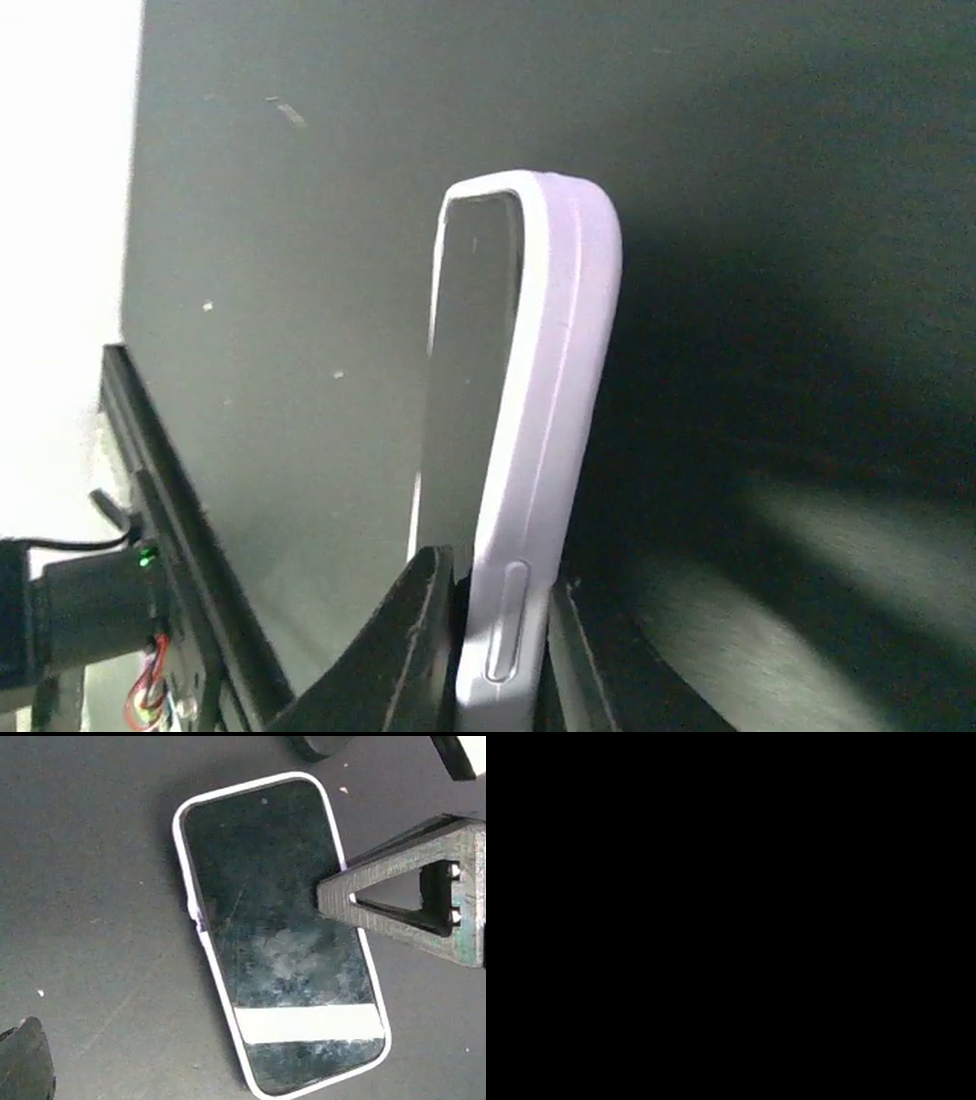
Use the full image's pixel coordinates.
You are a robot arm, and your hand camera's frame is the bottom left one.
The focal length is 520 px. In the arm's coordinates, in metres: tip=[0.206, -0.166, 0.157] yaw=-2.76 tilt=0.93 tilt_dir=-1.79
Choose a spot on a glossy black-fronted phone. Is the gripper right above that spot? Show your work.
Glossy black-fronted phone: pixel (272, 921)
Going straight down, the gripper lands at: (70, 1035)
Offset right in the picture ≈ 0.082 m
Offset up in the picture ≈ 0.054 m
Picture right, in the arm's axes = (cos(yaw), sin(yaw)) = (cos(-2.76), sin(-2.76)) = (-0.928, -0.372)
Picture up, in the arm's axes = (-sin(yaw), cos(yaw)) = (0.372, -0.928)
Move = offset right * picture right + offset up * picture up = 0.082 * (-0.928, -0.372) + 0.054 * (0.372, -0.928) = (-0.056, -0.081) m
Target = tip + move = (0.206, -0.166) + (-0.056, -0.081) = (0.150, -0.247) m
Length of the move = sqrt((-0.056)^2 + (-0.081)^2) = 0.098 m
Lined up (within 0.02 m)? 0.098 >= 0.02, so no
